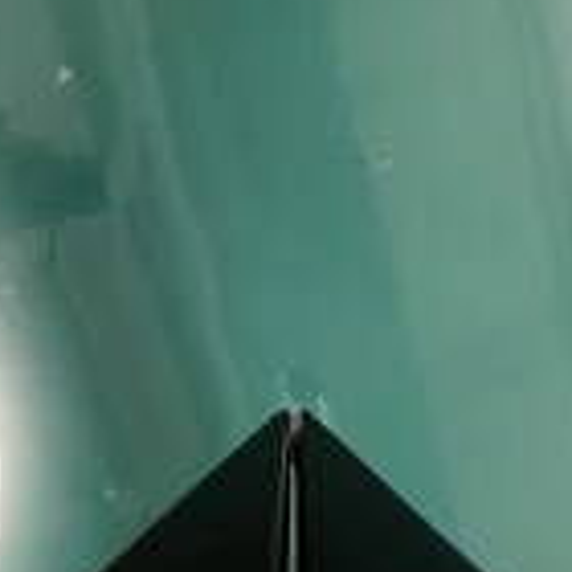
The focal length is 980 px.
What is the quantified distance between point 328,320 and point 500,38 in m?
0.14

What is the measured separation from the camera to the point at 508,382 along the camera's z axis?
460mm

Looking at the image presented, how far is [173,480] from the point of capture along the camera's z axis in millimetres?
424

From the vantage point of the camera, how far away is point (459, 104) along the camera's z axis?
42.0 centimetres

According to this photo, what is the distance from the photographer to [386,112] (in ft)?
1.35

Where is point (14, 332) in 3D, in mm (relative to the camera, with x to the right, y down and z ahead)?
(-108, 19, 390)

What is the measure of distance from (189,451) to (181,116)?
143 mm

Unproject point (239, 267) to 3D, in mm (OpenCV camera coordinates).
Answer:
(-20, -8, 410)

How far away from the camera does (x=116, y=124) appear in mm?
382

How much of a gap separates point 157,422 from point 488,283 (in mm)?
160

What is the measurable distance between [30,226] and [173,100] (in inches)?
2.93

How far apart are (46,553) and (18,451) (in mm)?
48

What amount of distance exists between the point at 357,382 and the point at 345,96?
12.6cm

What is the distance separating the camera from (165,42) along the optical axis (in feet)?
1.25

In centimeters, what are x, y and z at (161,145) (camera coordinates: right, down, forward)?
(-4.9, -5.6, 38.9)

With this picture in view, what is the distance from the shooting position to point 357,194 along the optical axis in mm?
417

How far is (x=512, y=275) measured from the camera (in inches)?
17.61

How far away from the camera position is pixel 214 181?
398mm
